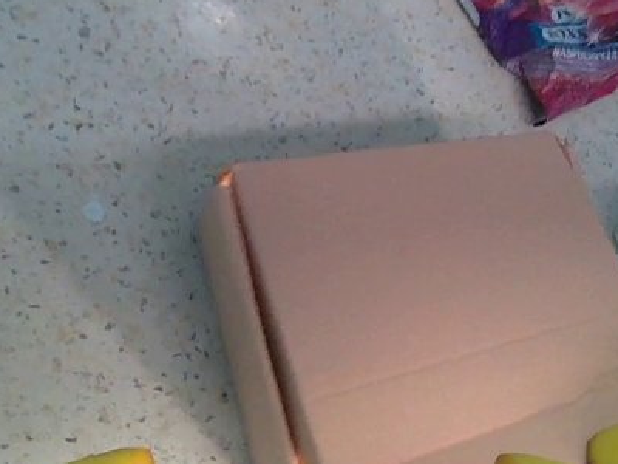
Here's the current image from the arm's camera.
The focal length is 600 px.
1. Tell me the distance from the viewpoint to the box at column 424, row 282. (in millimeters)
194 millimeters, roughly.
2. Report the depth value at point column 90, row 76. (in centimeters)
Depth: 22.6 centimeters.
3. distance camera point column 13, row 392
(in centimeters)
I'd say 18.3 centimeters.
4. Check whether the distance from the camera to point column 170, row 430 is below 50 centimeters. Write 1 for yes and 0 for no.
1
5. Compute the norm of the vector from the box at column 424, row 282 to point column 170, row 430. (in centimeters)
I'd say 9.8 centimeters.
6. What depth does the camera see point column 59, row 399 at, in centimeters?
18.7 centimeters, roughly.
